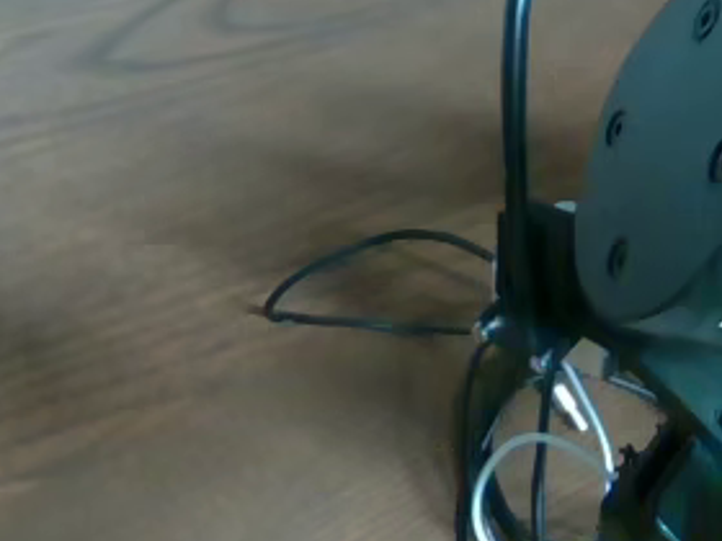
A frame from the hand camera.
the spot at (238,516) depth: 415 mm.
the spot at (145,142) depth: 519 mm.
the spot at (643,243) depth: 133 mm.
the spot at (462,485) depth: 438 mm.
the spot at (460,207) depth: 526 mm.
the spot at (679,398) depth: 195 mm.
